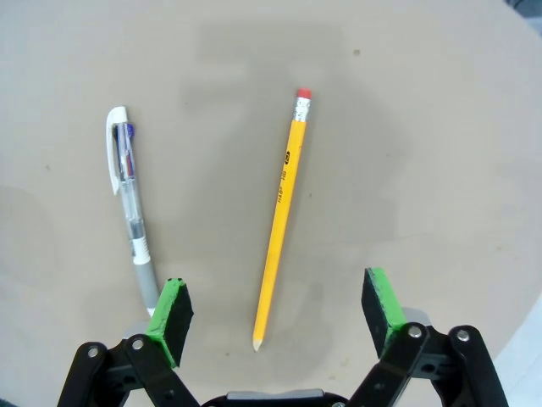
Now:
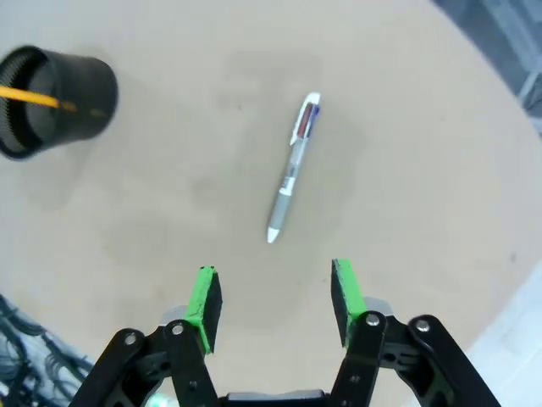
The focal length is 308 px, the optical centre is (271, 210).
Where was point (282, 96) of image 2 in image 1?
[81, 131]
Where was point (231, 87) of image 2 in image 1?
[29, 148]
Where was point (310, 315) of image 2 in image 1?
[263, 378]
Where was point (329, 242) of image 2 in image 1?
[240, 300]
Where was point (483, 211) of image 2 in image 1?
[484, 177]
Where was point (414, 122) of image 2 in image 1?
[303, 77]
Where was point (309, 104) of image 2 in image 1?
[115, 127]
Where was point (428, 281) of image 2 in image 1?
[421, 301]
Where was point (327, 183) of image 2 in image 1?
[194, 227]
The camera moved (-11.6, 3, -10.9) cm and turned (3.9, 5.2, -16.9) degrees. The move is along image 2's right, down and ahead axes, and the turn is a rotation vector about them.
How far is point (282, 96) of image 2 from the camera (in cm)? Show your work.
Match in image 1: (81, 131)
Lens distortion: too large to triangulate
Estimated depth ≈ 25.4 cm
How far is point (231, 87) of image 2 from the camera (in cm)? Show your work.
Match in image 1: (29, 148)
Lens distortion: too large to triangulate
Estimated depth ≈ 24.9 cm
